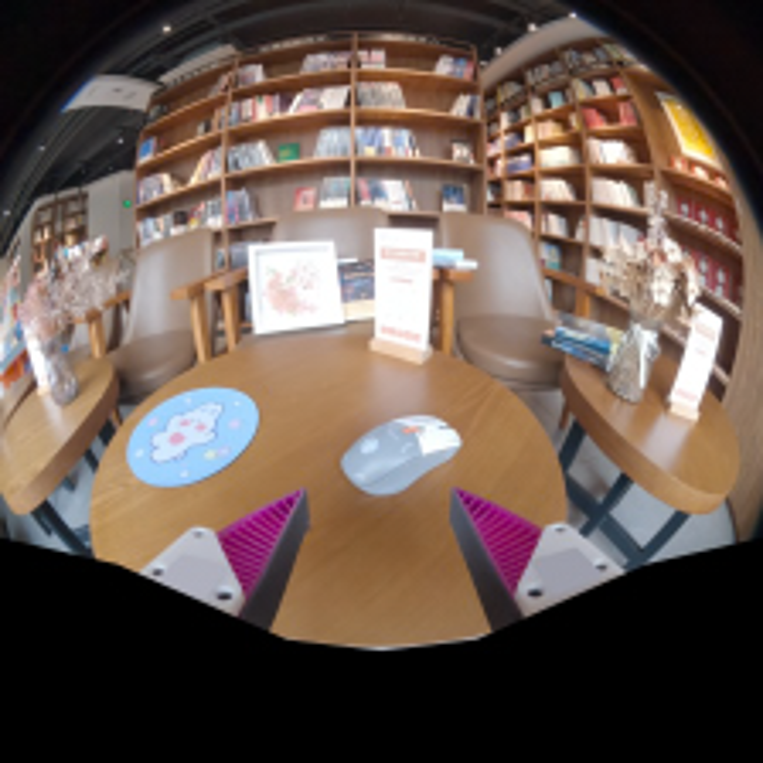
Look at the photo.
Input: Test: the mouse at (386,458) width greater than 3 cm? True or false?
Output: True
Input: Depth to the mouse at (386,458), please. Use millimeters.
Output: 268
